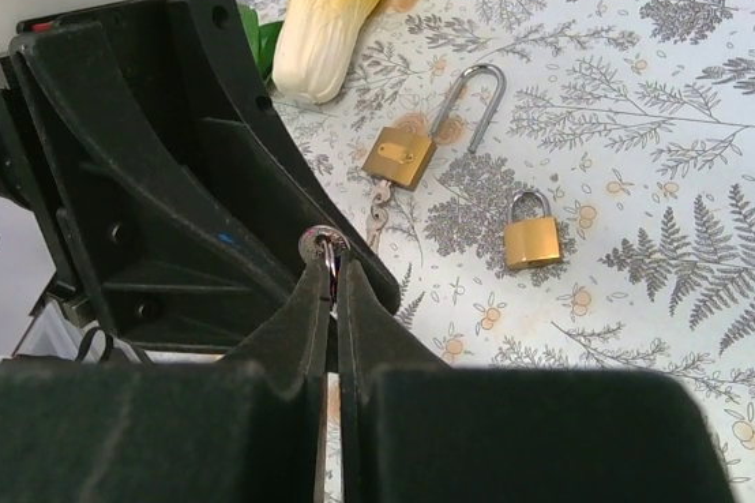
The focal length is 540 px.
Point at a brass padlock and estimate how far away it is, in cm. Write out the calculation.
Location: (533, 246)
Endpoints: (505, 231), (556, 225)
Span in pixels = √((556 - 505)² + (231 - 225)²) = 51 px
Actual span ≈ 3.5 cm
Distance = focal length · actual span / span in pixels = 540 · 3.5 / 51 = 37.1 cm
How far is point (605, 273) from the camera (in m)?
0.345
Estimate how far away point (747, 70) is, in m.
0.341
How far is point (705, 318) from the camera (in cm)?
30.5
